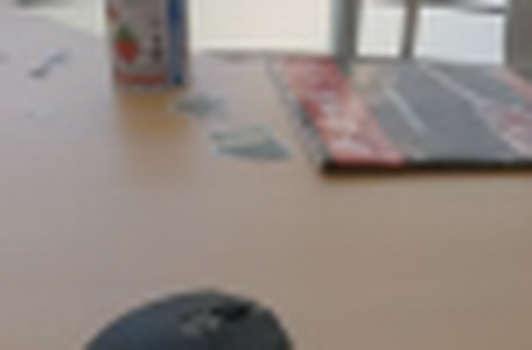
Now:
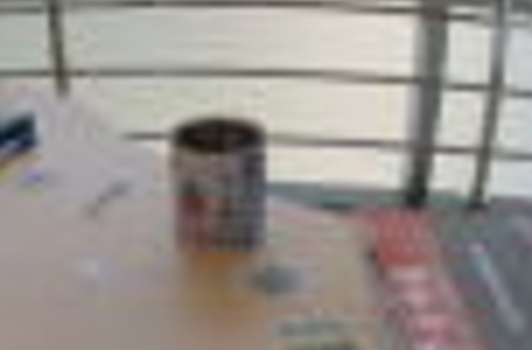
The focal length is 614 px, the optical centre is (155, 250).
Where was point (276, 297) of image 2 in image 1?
[205, 117]
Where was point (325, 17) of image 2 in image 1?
out of view
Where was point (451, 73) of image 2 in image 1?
out of view
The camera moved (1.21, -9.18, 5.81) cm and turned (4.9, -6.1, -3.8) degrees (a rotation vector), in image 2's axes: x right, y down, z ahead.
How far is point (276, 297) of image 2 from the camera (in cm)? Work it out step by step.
Match in image 1: (205, 117)
Lens distortion: small
With the camera's turn undone = (205, 117) rotated by (-4.9, 6.1, 3.8) degrees = (277, 175)
Shift in y = 175 - 297 = -122 px
Pixels from centre = 175 - 250 = -75 px
Depth = (focal length × move down - pixels from centre × move ahead) / shift = (614 × (-9.18) - (-75) × 5.81) / (-122) = (-5636.52 - (-435.75)) / (-122) = -5200.77 / (-122) = 42.6 cm
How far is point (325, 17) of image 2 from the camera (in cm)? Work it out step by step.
Match in image 1: out of view, so can't triangulate
Depth by eye ≈ 160.3 cm
